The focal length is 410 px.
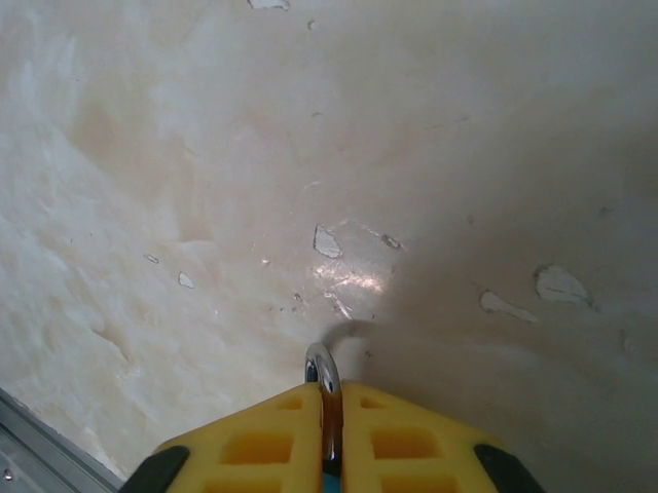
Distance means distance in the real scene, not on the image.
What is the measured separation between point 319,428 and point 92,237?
4.78 inches

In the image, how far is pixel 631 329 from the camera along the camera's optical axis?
6.5 cm

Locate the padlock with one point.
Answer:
(322, 372)

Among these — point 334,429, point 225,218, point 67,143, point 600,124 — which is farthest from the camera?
point 67,143

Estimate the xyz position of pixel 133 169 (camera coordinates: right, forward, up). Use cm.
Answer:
(-6.1, 12.4, 2.5)

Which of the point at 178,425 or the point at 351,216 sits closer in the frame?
the point at 351,216

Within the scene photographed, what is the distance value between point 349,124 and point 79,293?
0.468ft

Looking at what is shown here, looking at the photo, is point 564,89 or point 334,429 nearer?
point 564,89

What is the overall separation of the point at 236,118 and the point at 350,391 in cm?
6.8

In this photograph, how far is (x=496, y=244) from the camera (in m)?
0.07

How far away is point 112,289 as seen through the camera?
5.91 inches

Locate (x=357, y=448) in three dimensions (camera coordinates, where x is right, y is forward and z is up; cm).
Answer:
(0.4, 6.4, -3.1)

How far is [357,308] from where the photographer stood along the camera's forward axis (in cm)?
9.3

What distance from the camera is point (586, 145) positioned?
6.2cm

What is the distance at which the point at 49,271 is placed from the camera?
0.574ft

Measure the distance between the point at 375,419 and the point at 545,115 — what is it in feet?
0.19

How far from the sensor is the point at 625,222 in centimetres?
6.2

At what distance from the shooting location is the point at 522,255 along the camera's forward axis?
7.1cm
